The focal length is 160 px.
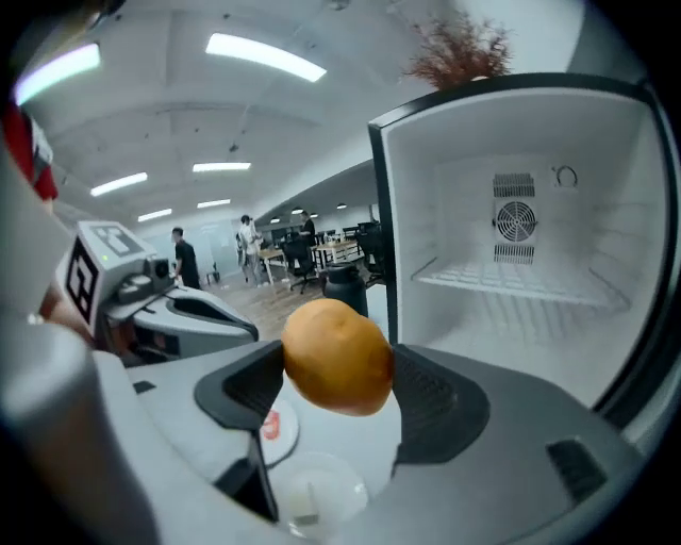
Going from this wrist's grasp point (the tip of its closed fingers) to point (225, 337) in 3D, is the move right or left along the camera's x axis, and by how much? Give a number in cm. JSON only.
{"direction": "left", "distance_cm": 8.5}

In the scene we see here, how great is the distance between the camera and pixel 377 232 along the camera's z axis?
2.31 meters

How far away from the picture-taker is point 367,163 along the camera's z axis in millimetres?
2530

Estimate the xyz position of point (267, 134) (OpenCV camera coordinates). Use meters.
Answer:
(-1.586, -2.959, 2.762)

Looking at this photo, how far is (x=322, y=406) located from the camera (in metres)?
0.08

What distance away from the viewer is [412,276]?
0.871 ft

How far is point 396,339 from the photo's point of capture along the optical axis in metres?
0.28

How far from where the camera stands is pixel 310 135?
298.3 centimetres

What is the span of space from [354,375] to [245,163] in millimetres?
4661

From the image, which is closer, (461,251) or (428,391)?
(428,391)

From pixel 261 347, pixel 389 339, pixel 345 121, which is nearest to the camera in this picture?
pixel 261 347

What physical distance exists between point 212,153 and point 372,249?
4190 millimetres

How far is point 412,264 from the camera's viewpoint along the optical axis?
0.857ft

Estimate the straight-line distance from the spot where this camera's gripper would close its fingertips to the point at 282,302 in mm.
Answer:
2967

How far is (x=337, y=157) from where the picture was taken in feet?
9.09

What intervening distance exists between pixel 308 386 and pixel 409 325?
253 mm

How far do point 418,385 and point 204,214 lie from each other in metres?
6.36

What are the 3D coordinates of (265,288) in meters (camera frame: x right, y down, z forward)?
(-1.783, 0.491, 3.654)

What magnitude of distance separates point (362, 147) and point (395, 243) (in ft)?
9.82

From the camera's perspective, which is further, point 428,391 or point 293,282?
point 293,282

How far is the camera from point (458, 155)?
0.25 m

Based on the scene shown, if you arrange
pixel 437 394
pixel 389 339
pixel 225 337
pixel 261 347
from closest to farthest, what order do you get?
pixel 437 394 → pixel 261 347 → pixel 225 337 → pixel 389 339

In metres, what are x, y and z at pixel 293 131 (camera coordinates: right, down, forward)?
(-1.038, -3.073, 2.881)

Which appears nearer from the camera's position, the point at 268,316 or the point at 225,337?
the point at 225,337

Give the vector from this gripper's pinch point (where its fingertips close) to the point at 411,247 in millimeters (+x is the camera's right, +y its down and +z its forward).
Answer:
(126, -88, 146)

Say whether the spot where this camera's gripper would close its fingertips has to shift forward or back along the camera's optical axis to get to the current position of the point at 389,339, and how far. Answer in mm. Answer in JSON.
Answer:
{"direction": "forward", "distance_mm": 187}

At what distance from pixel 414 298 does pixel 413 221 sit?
137mm
